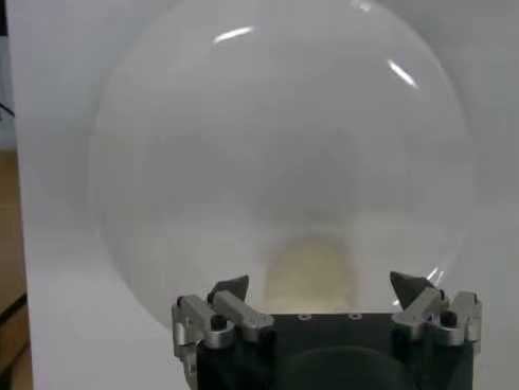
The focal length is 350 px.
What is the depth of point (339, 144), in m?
0.307
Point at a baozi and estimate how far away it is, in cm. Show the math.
Position in the image: (312, 273)
Opposite edges: (267, 274), (352, 274)
Apparent size = 352 − 267 = 85 px
True size ≈ 7.7 cm
Distance = focal length × true size ÷ apparent size = 350 × 7.7 ÷ 85 = 31.7 cm
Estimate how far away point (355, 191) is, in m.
0.313
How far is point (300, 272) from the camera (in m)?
0.313
